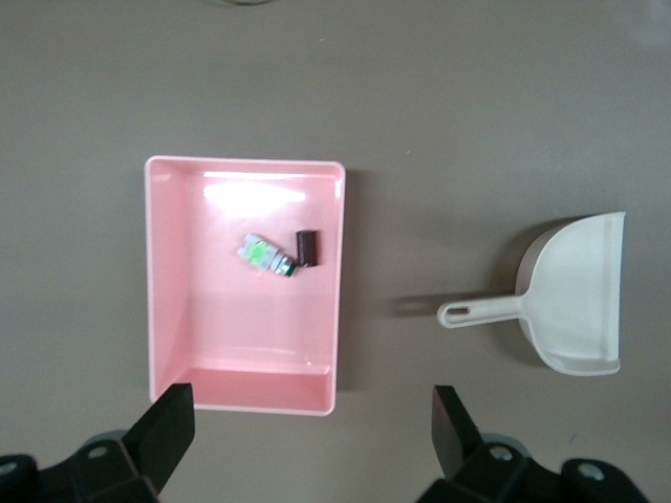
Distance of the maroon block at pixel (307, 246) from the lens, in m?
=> approx. 0.577 m
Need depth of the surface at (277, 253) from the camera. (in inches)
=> approx. 23.0 in
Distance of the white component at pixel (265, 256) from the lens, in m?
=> approx. 0.580 m
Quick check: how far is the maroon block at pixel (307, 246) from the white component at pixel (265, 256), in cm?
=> approx. 6.2 cm
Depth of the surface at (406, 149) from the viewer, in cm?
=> approx. 58.0 cm
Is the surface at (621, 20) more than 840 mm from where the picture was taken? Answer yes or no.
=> no
